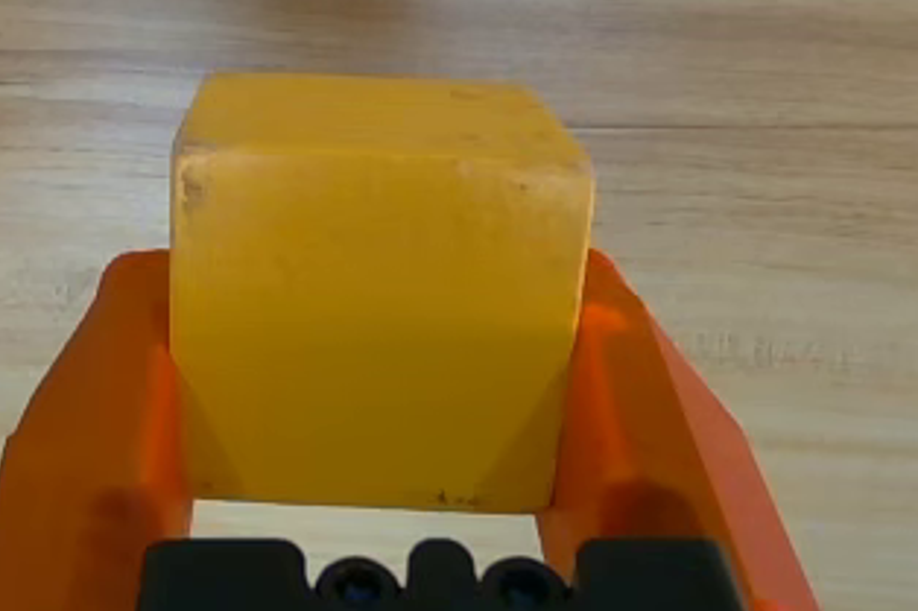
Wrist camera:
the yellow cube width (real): 4cm.
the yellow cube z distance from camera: 12cm.
